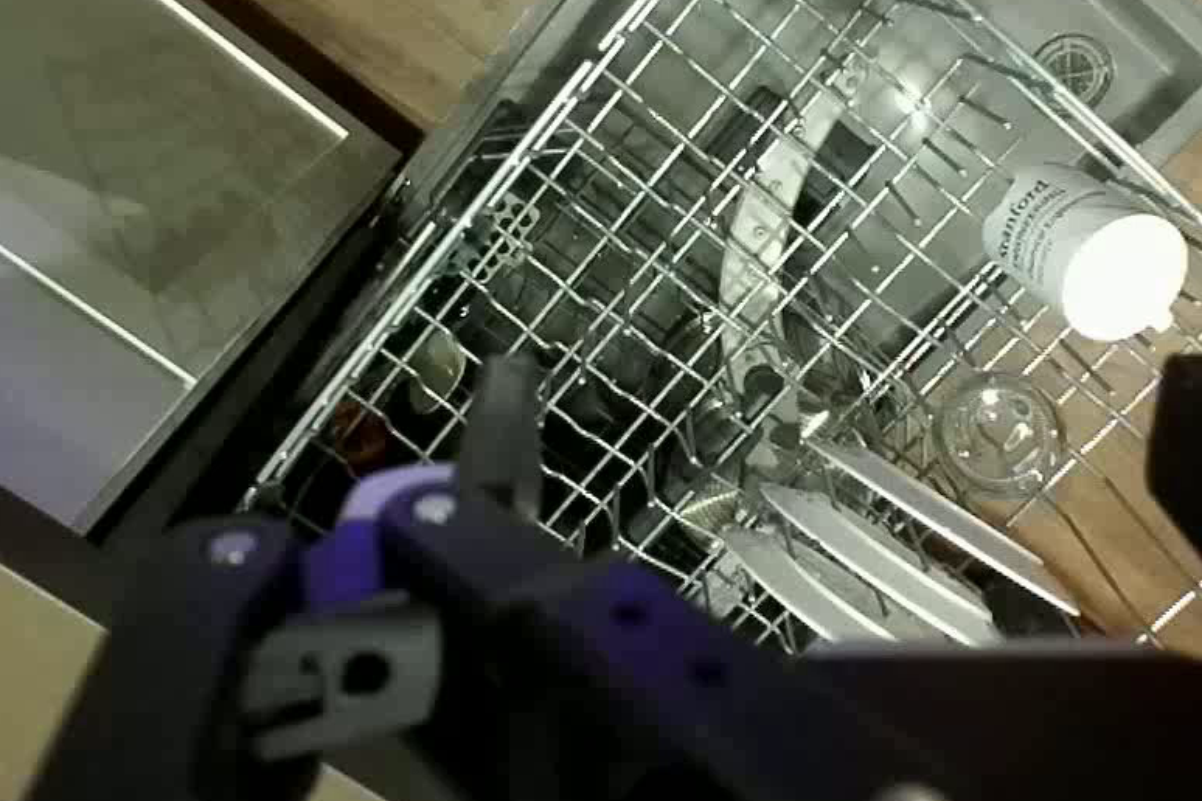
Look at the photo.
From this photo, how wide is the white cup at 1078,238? Best guess: 8.0 centimeters.
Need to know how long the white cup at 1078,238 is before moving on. Maybe 11.8 centimeters.
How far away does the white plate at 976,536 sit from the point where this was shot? I'd estimate 65.7 centimeters.
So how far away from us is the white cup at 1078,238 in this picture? Somewhere near 66.5 centimeters.
